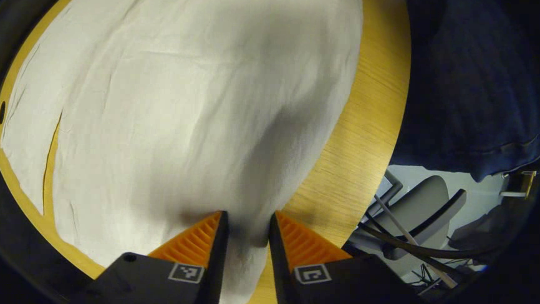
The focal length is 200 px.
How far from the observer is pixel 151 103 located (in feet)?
0.422

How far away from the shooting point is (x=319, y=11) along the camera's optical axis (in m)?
0.124

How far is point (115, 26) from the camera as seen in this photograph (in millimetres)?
113

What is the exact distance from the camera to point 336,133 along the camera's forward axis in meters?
0.141

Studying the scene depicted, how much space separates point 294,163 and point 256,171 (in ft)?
0.088

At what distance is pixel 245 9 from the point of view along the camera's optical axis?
123 millimetres

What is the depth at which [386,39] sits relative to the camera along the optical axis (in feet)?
0.422

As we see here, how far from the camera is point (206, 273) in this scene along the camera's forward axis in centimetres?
7.0

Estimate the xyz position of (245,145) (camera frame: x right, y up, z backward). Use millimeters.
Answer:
(-17, 5, -136)

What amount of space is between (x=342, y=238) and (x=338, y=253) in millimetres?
67

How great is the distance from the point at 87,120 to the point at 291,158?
185 millimetres

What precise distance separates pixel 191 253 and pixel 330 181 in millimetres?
108

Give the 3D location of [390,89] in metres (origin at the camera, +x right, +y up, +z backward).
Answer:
(0.101, 0.055, -0.137)

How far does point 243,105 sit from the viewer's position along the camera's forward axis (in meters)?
0.132
